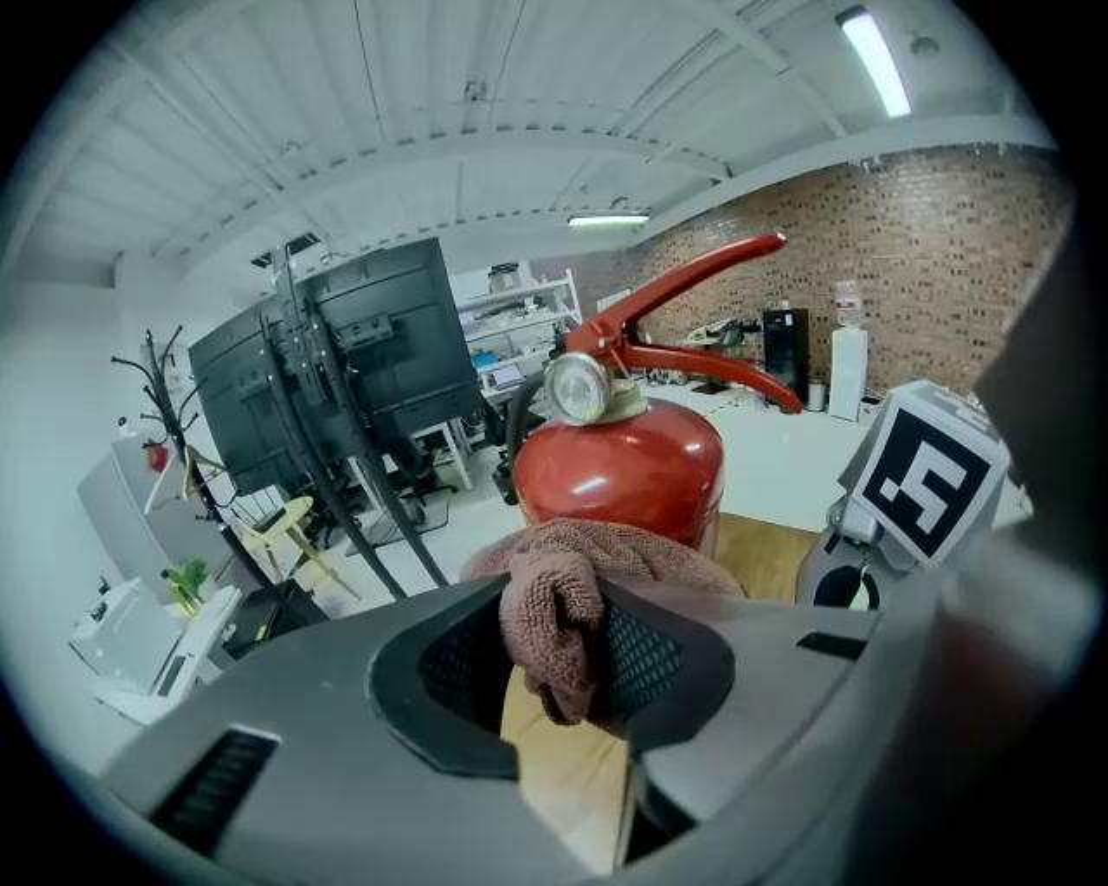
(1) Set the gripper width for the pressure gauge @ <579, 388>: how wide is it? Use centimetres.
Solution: The pressure gauge @ <579, 388>: about 3.1 cm.
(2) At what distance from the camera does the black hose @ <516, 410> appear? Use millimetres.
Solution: 198 mm, roughly.
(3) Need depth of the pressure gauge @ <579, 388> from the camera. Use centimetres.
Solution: 12.0 cm from the camera.
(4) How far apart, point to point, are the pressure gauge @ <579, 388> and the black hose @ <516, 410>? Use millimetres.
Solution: ~87 mm
